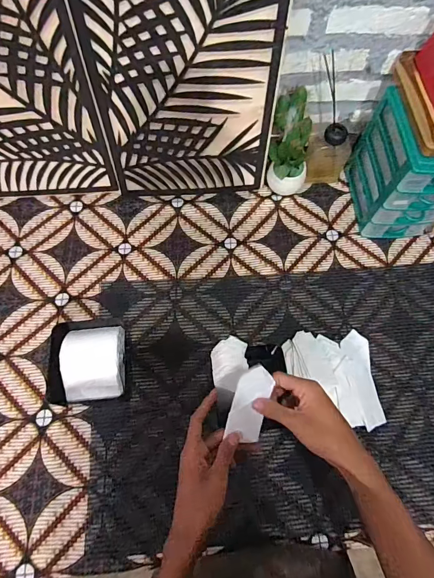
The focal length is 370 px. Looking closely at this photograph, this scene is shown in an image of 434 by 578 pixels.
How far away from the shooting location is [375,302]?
0.71 m

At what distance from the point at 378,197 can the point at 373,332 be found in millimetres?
255

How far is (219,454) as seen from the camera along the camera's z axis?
0.44 meters

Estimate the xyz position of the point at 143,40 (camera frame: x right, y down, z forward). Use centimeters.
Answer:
(-10.8, -36.5, 53.9)

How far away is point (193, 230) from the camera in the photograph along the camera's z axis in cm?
75.9

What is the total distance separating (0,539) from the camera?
53.4cm

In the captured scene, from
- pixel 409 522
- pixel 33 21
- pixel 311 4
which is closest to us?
pixel 409 522

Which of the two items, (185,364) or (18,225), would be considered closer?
(185,364)

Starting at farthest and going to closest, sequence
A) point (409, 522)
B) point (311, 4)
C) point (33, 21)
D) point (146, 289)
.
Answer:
point (146, 289) > point (311, 4) > point (33, 21) > point (409, 522)

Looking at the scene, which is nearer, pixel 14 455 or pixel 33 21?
pixel 33 21

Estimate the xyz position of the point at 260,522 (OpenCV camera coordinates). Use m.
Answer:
(0.065, 0.352, 0.553)

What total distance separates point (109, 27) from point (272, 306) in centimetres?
51.0

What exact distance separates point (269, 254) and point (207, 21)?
1.305 ft

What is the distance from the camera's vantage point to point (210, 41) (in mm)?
546

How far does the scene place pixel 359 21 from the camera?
0.58 meters

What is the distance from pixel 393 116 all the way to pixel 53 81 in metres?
0.56

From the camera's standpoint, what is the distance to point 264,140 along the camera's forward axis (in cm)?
69.9

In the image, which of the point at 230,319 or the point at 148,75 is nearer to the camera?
the point at 148,75

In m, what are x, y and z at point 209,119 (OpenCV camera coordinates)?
(-0.013, -0.303, 0.656)

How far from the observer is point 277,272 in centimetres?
72.5

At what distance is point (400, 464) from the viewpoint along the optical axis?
0.59m

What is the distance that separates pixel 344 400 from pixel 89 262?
529mm

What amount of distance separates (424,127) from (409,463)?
20.98 inches
